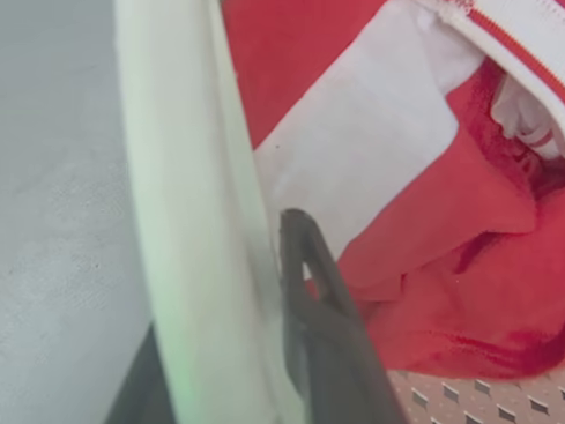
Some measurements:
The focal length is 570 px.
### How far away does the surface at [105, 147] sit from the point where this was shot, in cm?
41.4 centimetres.

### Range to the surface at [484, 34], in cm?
16.6 centimetres.

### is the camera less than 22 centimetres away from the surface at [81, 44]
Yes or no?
No.

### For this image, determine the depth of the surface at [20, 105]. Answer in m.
0.401 metres.

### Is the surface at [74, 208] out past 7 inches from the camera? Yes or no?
Yes.

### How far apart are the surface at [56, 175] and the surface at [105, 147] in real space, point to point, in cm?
4.1 centimetres.

